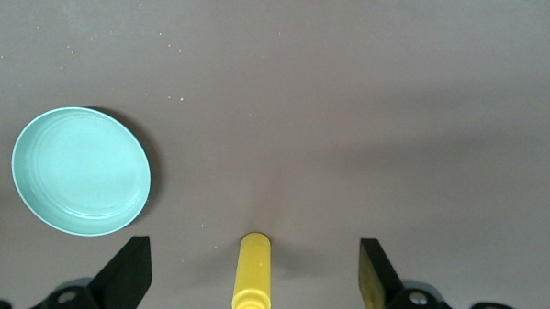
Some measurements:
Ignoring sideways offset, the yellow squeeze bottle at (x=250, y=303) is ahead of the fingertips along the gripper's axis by 22.4 cm.
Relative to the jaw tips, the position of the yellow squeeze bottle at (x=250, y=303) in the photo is lower.
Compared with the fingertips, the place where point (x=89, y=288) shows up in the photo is lower.
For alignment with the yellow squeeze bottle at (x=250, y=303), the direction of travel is left.
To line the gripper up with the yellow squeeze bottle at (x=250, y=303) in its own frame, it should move 2.4 cm left and 18.3 cm down.
